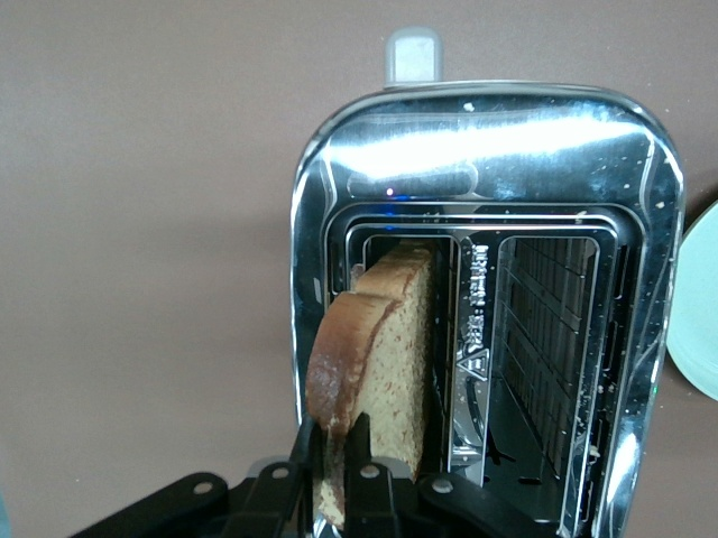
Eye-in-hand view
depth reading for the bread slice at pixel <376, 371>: 150 mm
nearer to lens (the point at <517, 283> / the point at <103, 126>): the point at <517, 283>
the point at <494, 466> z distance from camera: 222 mm
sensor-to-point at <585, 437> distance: 185 mm
